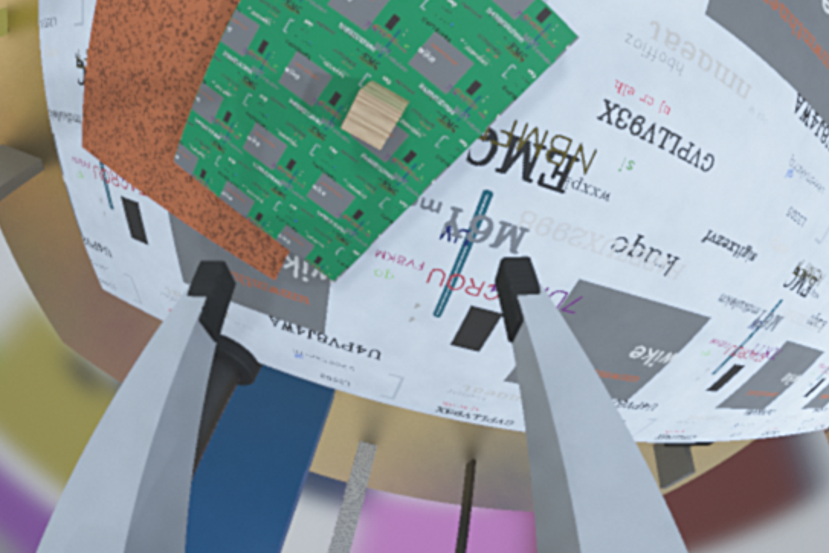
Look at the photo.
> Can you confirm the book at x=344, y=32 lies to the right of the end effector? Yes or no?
no
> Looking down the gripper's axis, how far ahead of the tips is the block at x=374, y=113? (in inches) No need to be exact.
That'd be 4 in.
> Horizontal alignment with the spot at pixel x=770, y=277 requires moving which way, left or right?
I'd say right.
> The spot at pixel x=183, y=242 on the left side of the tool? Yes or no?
yes
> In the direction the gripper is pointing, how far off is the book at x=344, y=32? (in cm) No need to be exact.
Roughly 14 cm.
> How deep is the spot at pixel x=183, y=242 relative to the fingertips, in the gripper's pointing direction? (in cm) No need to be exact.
16 cm along the approach axis.
